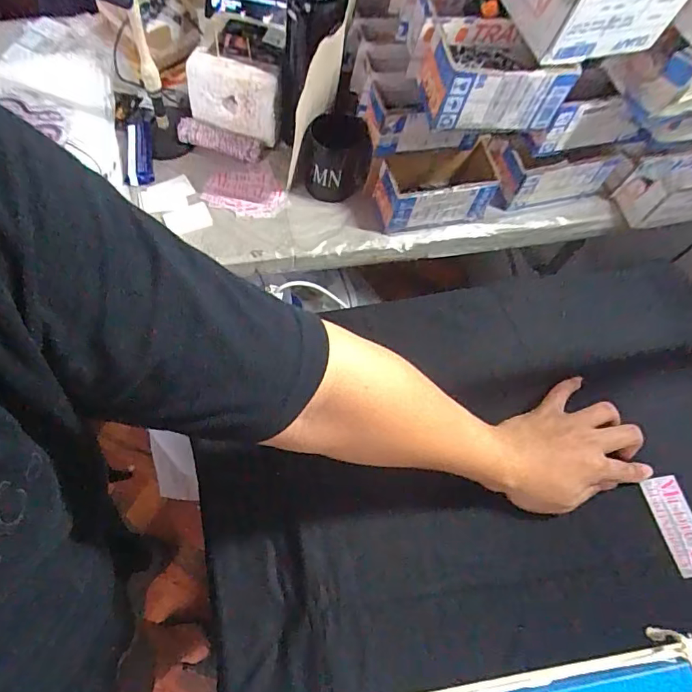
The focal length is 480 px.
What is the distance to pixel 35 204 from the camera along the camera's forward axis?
0.160 meters

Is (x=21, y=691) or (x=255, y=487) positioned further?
(x=255, y=487)

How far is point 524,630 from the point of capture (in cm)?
41.7

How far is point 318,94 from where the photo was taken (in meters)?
0.717

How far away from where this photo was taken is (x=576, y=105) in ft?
2.461

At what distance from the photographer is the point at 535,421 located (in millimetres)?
484

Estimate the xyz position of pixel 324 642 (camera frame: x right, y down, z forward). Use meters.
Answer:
(-0.020, 0.265, 0.399)

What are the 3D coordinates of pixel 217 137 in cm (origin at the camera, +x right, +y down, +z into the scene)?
(-22.1, -34.2, 81.9)

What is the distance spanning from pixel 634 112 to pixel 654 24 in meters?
0.099

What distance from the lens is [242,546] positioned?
0.427 m

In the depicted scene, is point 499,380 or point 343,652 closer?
point 343,652

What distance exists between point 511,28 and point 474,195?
7.67 inches

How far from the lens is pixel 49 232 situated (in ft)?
0.540

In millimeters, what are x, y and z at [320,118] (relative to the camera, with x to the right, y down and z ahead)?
(-48, -345, 788)

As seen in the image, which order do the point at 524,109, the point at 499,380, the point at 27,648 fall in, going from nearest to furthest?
the point at 27,648
the point at 499,380
the point at 524,109

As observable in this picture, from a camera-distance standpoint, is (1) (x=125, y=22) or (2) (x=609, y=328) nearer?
(2) (x=609, y=328)

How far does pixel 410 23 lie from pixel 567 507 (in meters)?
0.635

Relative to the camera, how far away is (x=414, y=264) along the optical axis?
1145 millimetres

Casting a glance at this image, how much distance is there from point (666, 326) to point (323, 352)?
1.598ft

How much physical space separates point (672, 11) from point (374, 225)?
15.71 inches

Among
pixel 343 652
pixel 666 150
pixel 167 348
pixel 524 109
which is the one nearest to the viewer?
pixel 167 348

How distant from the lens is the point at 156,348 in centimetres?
20.2

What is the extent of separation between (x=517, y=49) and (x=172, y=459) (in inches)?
29.81
